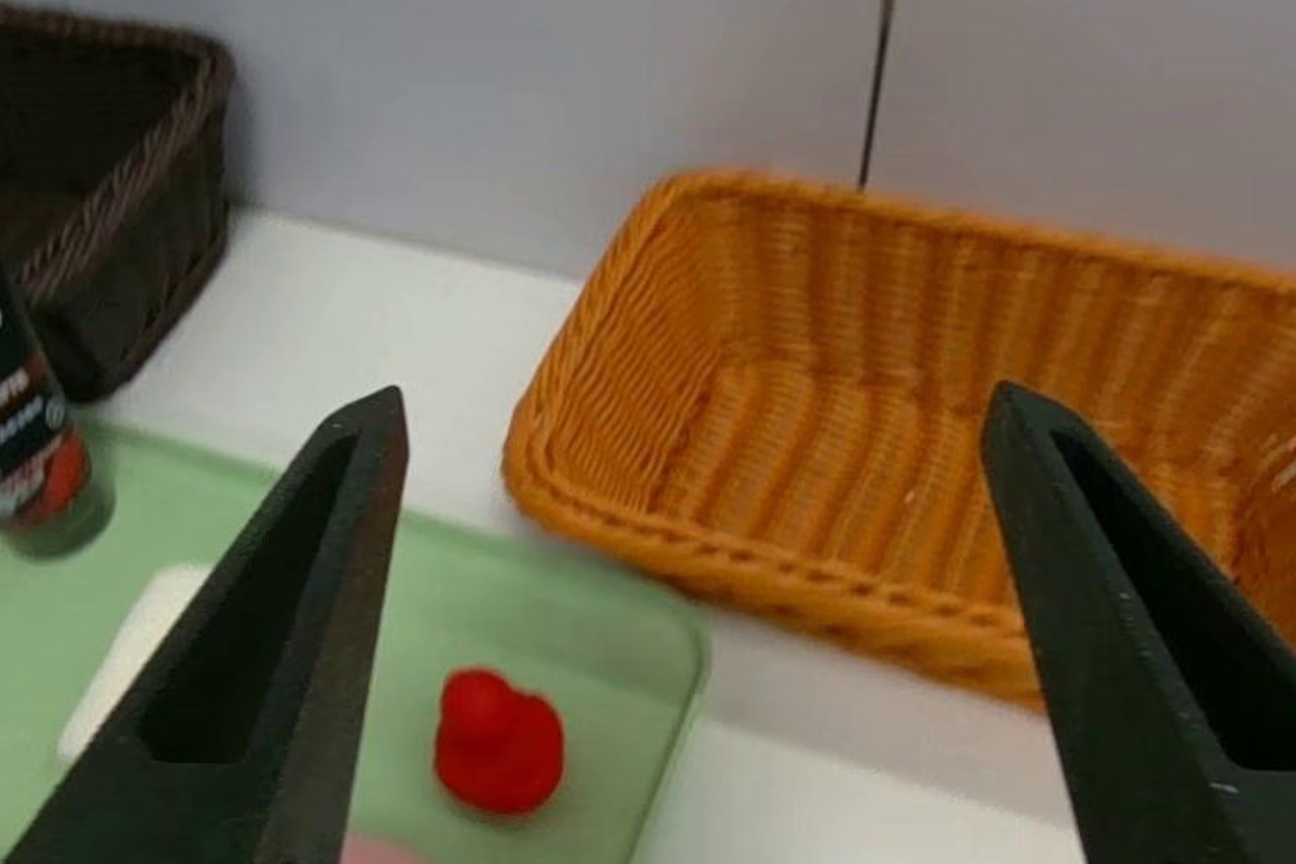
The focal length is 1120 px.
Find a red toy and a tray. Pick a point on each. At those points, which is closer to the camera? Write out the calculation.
Red toy: pixel (497, 741), depth: about 37.3 cm
Tray: pixel (512, 604), depth: about 45.0 cm
Depths: 37.3 < 45.0
Closer to the camera: red toy
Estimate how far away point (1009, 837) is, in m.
0.383
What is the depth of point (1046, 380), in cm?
47.3
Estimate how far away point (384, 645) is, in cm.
44.0
